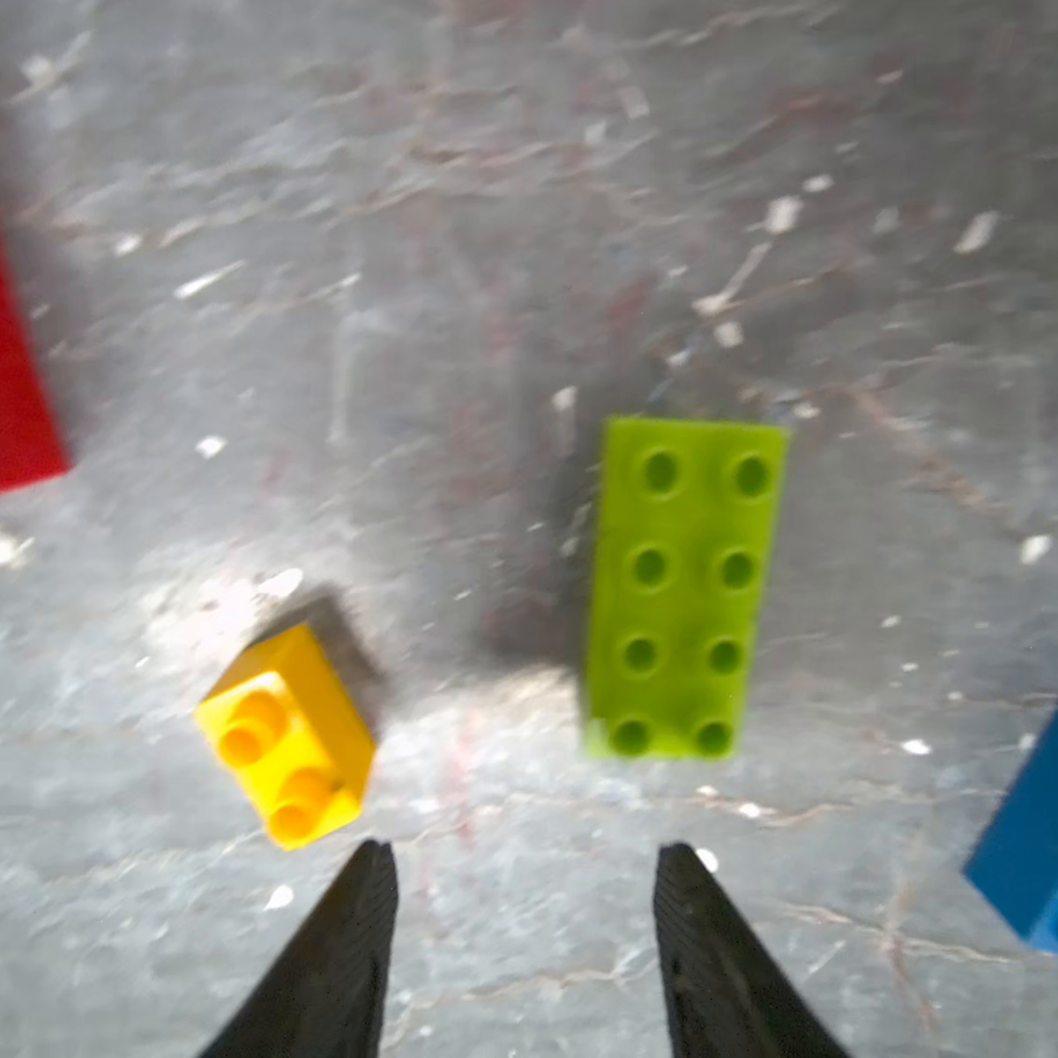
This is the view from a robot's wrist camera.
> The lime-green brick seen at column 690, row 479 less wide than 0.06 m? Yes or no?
Yes.
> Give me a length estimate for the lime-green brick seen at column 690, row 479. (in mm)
Estimated 60 mm.
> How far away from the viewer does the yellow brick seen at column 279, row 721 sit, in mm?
Maybe 104 mm.
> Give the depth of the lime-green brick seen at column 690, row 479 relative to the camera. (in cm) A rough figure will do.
It's roughly 10 cm from the lens.
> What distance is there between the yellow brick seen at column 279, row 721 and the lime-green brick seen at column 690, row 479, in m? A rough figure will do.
Estimated: 0.08 m.
